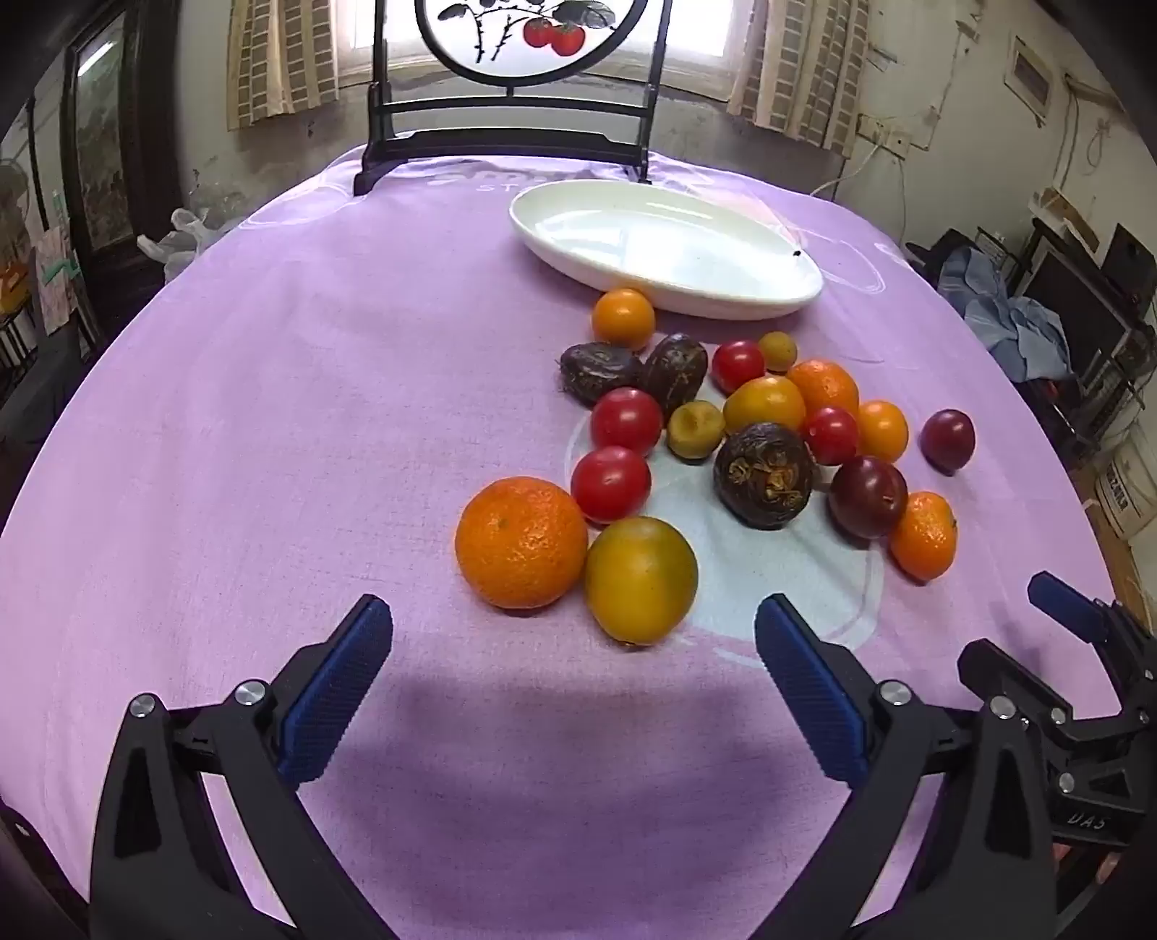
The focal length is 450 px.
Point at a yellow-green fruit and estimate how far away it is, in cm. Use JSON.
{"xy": [641, 566], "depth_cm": 13.1}
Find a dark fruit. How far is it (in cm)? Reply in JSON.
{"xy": [765, 468], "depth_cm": 16.9}
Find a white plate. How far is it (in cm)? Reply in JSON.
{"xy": [696, 256], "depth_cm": 33.5}
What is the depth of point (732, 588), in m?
0.162
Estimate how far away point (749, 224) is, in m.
0.363
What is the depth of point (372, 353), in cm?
22.5
